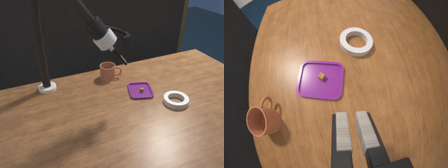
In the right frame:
Query: So how far away from us is the mug at (259, 119) in this picture?
Result: 270 millimeters
Query: The block at (321, 76): less than 180 millimeters from camera? Write 1 for yes and 0 for no.
Result: 0
Query: For this photo, is pixel (315, 155) or pixel (255, 149) closer to the camera?
Result: Pixel (315, 155)
Query: What's the depth of the tray at (317, 85) in this frame?
Result: 310 millimeters
Query: Pixel (401, 46) is how far from the camera?
Result: 346 millimeters
Query: pixel (344, 32) further than 140 millimeters from cam
Write 1 for yes and 0 for no.
Result: 1
Query: Find which of pixel (380, 62) and pixel (317, 16) lies farther from the camera.
Result: Pixel (317, 16)
Query: At what distance from the camera does pixel (287, 102) appear?
Result: 303 millimeters
